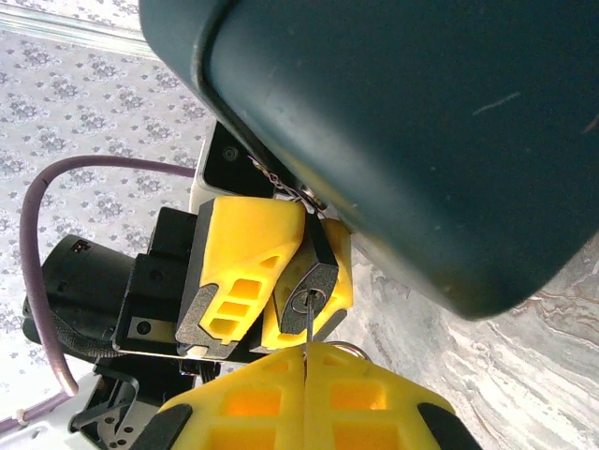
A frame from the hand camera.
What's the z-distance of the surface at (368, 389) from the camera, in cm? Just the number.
7.1
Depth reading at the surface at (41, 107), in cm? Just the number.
71.6
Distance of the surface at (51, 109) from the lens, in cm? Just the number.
71.9
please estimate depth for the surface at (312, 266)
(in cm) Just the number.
9.7
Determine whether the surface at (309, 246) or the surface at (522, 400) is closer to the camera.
surface at (309, 246)
